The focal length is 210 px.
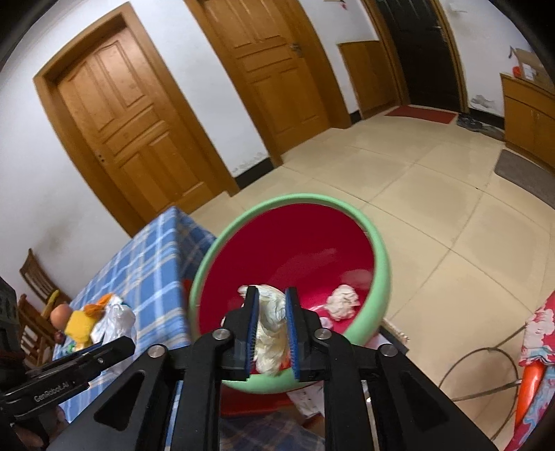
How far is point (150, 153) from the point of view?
1.454 metres

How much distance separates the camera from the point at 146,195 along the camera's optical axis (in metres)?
1.597

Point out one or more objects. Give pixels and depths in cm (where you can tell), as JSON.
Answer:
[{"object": "cream paper wad", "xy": [272, 333], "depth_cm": 12.8}, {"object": "white crumpled wad", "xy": [343, 300], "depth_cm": 36.9}, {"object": "bin", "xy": [277, 201], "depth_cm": 29.7}, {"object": "cable", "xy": [489, 349]}]

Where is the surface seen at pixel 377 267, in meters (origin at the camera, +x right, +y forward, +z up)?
(0.088, 0.164, -0.025)

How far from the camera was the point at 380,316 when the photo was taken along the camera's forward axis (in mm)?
142

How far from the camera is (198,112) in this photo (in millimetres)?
1288

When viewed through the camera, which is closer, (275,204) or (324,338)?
(324,338)

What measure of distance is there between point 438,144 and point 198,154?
191.4cm

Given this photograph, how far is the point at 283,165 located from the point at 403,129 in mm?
1149

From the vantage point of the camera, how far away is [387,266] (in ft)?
0.538

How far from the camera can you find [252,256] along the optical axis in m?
0.335

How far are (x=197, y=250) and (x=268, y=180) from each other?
1283 mm

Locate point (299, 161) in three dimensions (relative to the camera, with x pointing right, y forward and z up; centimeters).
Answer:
(21.8, 170.1, 63.2)

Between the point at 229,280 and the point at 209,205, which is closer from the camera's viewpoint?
the point at 229,280

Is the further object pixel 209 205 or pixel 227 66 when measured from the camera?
pixel 209 205

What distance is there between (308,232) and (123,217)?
5.566 feet

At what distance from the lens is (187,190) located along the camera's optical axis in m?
1.746

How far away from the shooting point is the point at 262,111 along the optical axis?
167.3 cm
